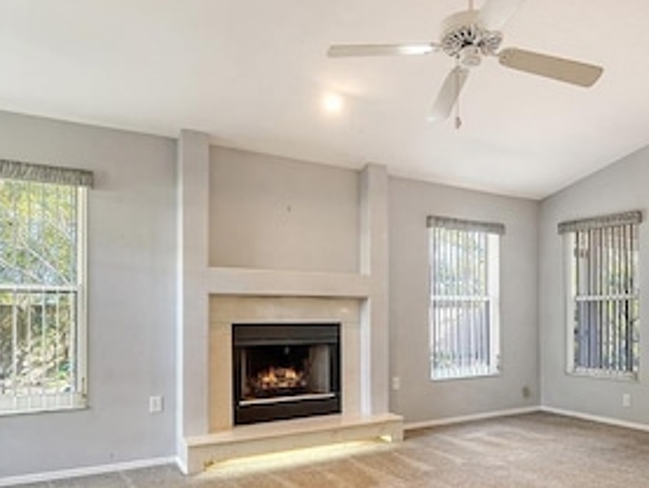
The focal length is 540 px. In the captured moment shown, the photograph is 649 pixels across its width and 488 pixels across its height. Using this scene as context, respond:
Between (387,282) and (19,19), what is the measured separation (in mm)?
3329

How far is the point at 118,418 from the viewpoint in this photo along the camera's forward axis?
4.46m

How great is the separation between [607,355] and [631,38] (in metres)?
3.39

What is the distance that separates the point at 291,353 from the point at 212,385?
2.62 feet

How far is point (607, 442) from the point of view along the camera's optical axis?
440 centimetres

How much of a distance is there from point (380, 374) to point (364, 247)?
125 cm

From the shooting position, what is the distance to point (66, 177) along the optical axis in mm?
4531

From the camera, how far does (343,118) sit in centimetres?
459

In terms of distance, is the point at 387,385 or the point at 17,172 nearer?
the point at 17,172

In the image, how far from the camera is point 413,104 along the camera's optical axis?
14.3 feet

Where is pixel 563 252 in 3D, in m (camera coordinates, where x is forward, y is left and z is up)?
(6.04, -2.87, -0.10)

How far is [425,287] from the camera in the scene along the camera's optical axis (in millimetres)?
5698

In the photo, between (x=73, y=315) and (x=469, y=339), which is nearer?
(x=73, y=315)

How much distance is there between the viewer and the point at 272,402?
4921mm

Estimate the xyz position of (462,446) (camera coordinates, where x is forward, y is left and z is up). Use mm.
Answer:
(4568, -1271, -1840)

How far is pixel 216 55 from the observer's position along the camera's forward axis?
3819 mm

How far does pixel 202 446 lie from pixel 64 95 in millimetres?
2671

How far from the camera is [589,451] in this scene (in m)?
4.15

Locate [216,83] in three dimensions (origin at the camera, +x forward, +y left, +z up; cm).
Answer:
(413, 67, 107)

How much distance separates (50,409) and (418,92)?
3.58m

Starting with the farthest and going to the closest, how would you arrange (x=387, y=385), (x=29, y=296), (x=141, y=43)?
(x=387, y=385)
(x=29, y=296)
(x=141, y=43)

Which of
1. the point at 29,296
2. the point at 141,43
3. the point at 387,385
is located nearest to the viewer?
the point at 141,43

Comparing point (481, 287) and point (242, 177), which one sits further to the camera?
point (481, 287)
